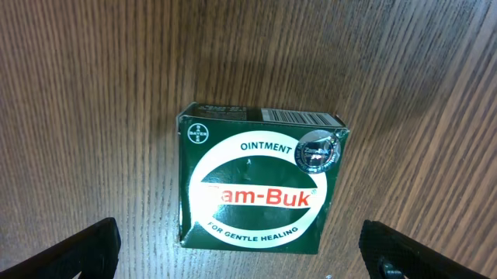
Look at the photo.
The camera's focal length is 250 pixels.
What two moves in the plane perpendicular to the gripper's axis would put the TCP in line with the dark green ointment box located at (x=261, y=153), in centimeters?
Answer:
0.6 to the right and 2.6 up
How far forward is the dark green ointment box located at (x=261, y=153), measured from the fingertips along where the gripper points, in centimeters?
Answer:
1.4
